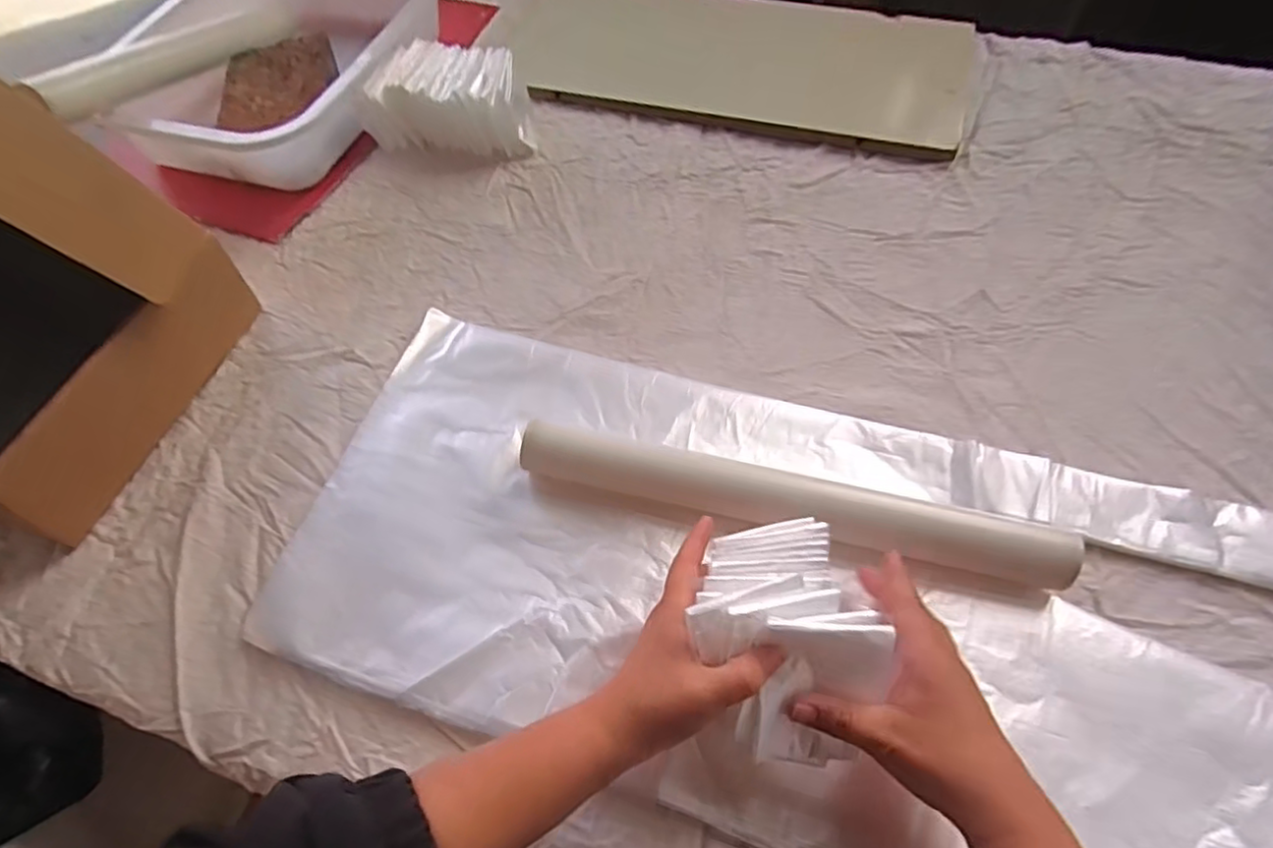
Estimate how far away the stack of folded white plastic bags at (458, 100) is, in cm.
68.1
